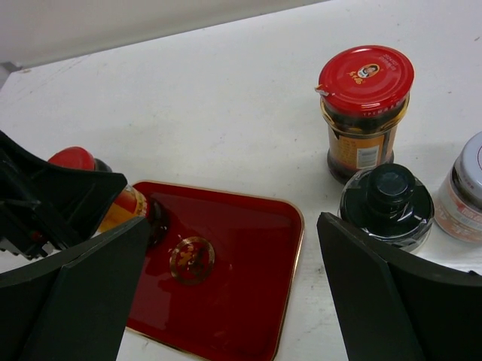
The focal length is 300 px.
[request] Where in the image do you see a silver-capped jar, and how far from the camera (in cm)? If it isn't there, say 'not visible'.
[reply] (467, 189), 21 centimeters
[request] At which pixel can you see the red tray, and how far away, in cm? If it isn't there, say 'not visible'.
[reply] (241, 226), 33 centimeters
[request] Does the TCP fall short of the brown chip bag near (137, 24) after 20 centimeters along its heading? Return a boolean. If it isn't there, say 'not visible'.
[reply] not visible
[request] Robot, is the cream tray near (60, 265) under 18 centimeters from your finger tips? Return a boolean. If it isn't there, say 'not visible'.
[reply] not visible
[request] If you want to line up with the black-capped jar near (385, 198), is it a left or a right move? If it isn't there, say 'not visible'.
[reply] For the black-capped jar near (385, 198), it's right.
